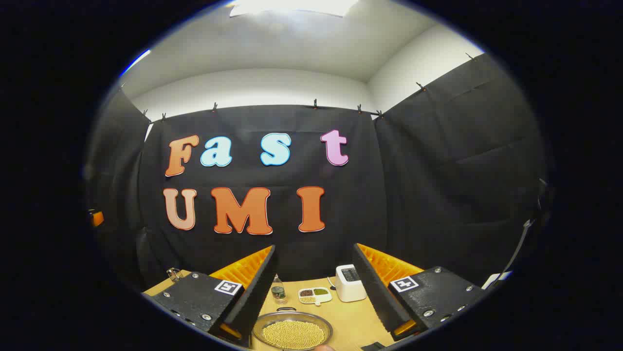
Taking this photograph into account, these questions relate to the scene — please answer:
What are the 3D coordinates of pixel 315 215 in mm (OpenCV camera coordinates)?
(23, 244, 889)

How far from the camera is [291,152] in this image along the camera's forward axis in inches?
35.91

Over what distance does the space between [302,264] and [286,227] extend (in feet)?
0.979

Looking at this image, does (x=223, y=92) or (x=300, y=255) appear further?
(x=223, y=92)

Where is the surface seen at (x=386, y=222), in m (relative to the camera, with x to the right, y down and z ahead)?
(0.524, 0.342, 0.964)

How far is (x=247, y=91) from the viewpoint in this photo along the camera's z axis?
1388 millimetres

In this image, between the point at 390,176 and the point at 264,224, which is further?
the point at 390,176

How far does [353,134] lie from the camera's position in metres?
1.043

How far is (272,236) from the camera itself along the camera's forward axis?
0.801 metres

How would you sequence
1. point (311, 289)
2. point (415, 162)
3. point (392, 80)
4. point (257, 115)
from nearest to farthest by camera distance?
1. point (311, 289)
2. point (415, 162)
3. point (257, 115)
4. point (392, 80)

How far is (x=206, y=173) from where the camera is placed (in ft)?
2.519

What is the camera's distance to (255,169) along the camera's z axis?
0.843m

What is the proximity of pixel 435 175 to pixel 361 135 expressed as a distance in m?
0.611

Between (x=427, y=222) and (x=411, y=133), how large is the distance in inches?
23.69

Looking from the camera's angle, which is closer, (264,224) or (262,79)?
(264,224)

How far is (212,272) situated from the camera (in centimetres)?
65.7

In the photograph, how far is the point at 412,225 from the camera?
2.433 ft

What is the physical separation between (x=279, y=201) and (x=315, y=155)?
0.380 m

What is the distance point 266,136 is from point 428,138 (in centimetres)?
96.2

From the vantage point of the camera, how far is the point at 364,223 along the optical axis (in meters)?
0.939

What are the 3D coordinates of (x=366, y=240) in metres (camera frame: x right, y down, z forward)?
(0.369, 0.463, 0.922)

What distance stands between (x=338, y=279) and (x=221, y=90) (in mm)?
2169

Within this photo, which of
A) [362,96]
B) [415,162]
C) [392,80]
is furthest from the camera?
[362,96]
